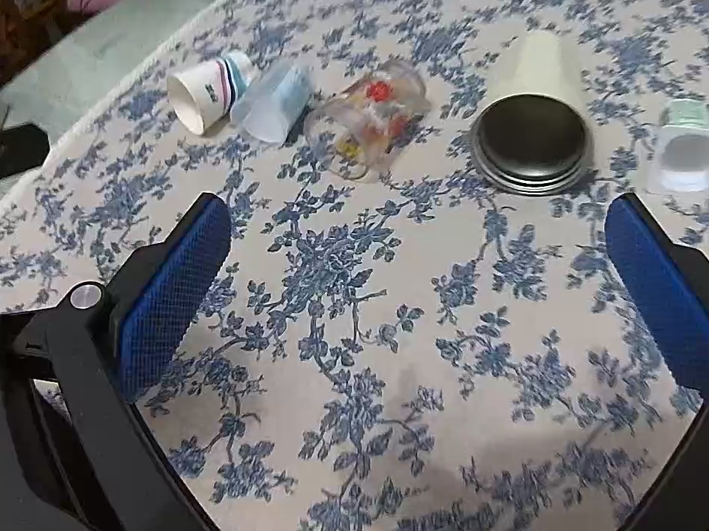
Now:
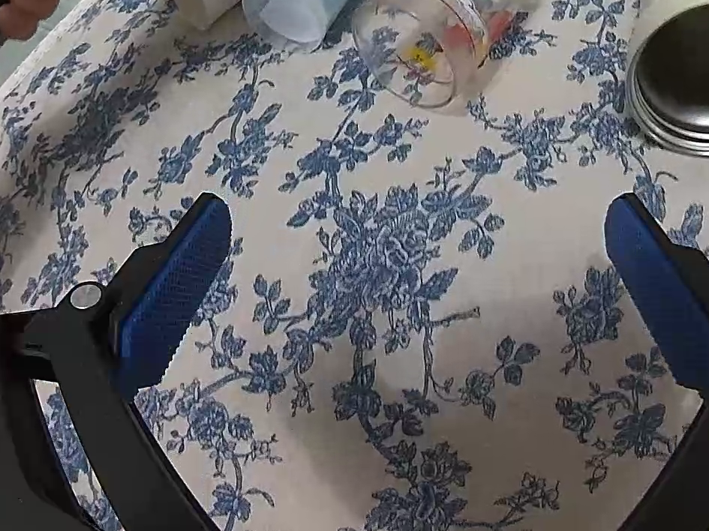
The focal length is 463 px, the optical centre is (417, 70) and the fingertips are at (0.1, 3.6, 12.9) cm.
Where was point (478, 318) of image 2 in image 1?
[386, 295]
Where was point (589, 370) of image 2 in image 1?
[456, 322]
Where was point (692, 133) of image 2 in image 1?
[526, 181]
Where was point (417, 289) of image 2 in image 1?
[348, 281]
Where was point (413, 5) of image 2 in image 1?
[341, 116]
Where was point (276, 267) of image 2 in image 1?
[261, 275]
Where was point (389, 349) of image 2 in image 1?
[331, 316]
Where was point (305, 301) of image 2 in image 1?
[280, 294]
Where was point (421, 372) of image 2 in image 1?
[351, 328]
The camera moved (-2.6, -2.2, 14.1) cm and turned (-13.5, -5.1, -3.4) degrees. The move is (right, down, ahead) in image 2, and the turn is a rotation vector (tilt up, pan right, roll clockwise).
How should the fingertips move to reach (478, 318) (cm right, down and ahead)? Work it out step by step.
In image 1: (386, 295)
Lens distortion: large, but it mostly cancels out here
Without the rotation = (386, 295) rotated by (13.5, 5.1, 3.4) degrees = (419, 171)
Shift in y = 171 - 318 = -147 px
Pixels from centre = 171 - 70 = 101 px
Depth = (focal length * move down - pixels from centre * move ahead) / shift = (463 * (-2.2) - 101 * 14.1) / (-147) = (-1018.6 - 1424.1) / (-147) = -2442.7 / (-147) = 16.6 cm
Right of the camera ~ 2.5 cm
Down from the camera ~ 10.0 cm
From the fingertips = (right, down, depth) - fingertips = (2.5, 10.0, 16.6) - (0.1, 3.6, 12.9) = (2.4, 6.4, 3.7) cm
Between the fingers? no
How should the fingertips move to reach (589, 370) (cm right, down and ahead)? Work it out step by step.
In image 1: (456, 322)
Lens distortion: too large to triangulate
Depth by eye ~ 14.3 cm
Right of the camera ~ 6.7 cm
Down from the camera ~ 11.6 cm
From the fingertips = (right, down, depth) - fingertips = (6.7, 11.6, 14.3) - (0.1, 3.6, 12.9) = (6.6, 8.0, 1.4) cm
Between the fingers? no
